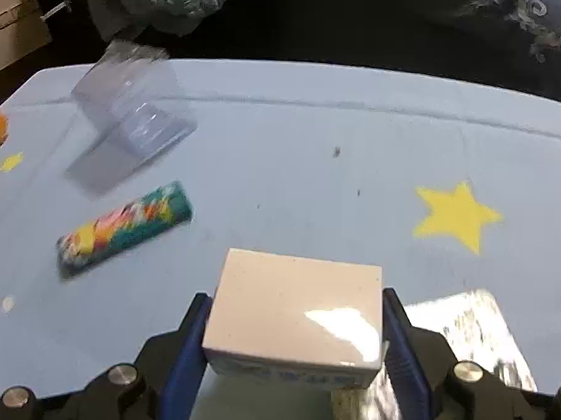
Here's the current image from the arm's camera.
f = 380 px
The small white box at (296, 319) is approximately 49 millimetres in width.
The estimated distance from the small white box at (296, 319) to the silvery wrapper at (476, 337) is 85 millimetres.
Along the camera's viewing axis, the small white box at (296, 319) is 103 millimetres out.
